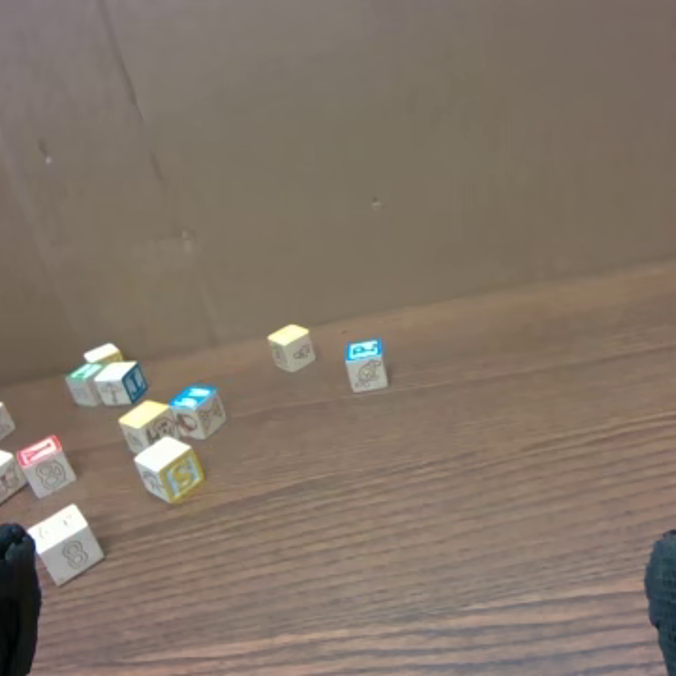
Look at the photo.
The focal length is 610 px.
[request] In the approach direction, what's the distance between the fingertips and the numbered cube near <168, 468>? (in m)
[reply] Still 0.261 m.
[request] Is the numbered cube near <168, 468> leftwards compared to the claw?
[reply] Yes.
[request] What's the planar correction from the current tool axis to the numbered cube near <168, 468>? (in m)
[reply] You'd move 0.129 m left and 0.179 m down.
